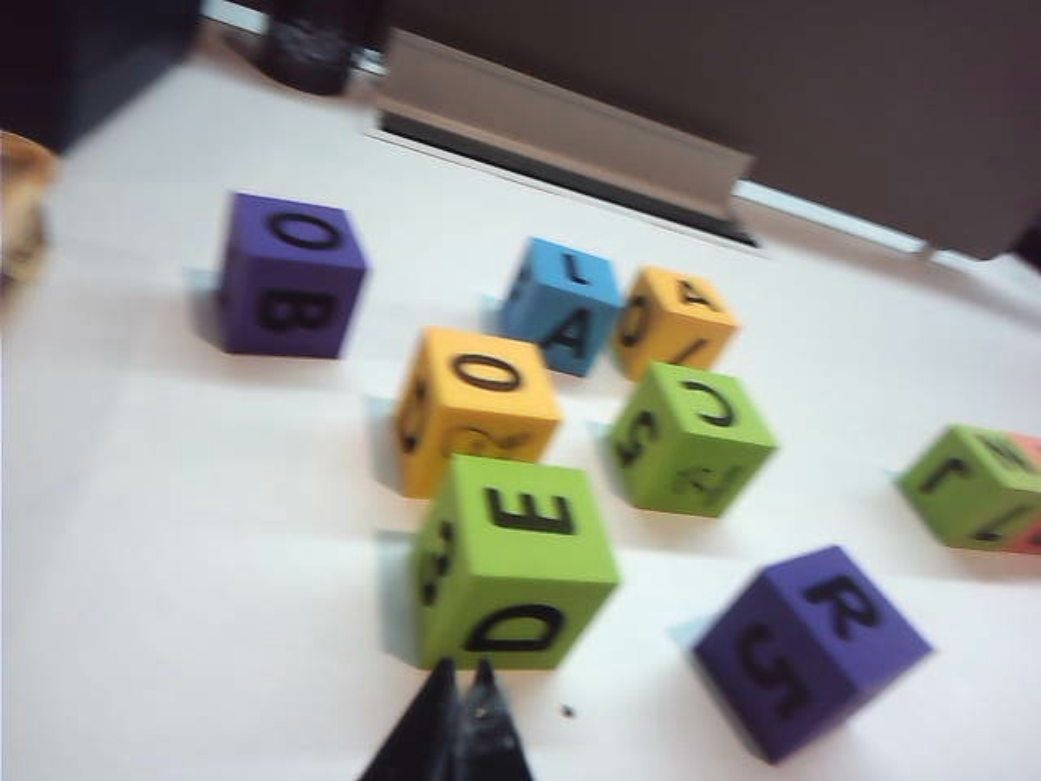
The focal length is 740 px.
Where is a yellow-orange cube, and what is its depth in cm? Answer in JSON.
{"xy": [479, 391], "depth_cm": 28.0}
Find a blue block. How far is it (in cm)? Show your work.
Pixel: (561, 308)
Endpoints: (512, 286), (610, 327)
Apparent size = sqrt((610 - 512)^2 + (327 - 286)^2) = 106 px
Actual size: about 5.8 cm
Distance = focal length * actual size / apparent size = 740 * 5.8 / 106 = 40.5 cm
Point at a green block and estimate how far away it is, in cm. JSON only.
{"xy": [514, 570], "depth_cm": 21.8}
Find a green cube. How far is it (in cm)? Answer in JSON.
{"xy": [973, 487], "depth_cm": 41.0}
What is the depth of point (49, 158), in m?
0.295
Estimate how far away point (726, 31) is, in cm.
68.4
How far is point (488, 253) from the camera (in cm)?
48.9
